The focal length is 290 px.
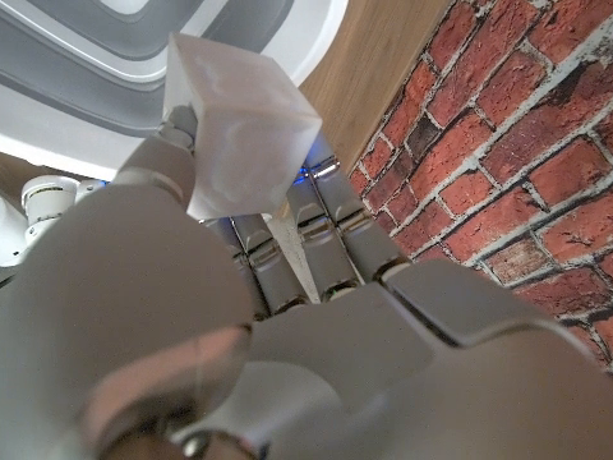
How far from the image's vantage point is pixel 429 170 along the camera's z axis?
0.617 m

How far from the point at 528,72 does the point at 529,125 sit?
0.068 m

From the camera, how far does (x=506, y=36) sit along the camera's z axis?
0.455 m

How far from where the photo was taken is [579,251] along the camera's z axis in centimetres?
44.8

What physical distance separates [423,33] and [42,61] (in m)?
0.549

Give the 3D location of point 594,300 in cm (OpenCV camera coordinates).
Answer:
(39.8, 9.2, 44.5)

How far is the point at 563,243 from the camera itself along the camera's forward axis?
462mm

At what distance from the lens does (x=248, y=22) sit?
234 mm

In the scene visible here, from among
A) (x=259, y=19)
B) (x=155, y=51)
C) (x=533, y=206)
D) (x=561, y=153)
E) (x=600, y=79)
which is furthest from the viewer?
(x=533, y=206)

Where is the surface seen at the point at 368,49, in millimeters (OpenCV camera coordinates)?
(100, -277, 498)

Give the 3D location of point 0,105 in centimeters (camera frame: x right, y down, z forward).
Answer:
(-19.2, -7.2, 16.1)

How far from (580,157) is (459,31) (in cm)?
25.1

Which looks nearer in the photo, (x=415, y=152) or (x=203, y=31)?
(x=203, y=31)

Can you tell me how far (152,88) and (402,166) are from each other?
1.799ft

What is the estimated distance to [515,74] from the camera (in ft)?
1.512

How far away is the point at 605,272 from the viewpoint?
1.402 feet

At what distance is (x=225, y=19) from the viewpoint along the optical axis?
0.793 feet

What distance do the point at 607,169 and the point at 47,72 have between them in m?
0.601

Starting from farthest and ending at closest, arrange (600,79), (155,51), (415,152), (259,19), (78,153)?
(415,152), (600,79), (155,51), (259,19), (78,153)

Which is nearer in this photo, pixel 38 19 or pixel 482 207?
pixel 38 19

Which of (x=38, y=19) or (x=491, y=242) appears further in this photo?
(x=491, y=242)

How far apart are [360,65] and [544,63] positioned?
0.821 feet

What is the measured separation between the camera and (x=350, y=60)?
19.76 inches
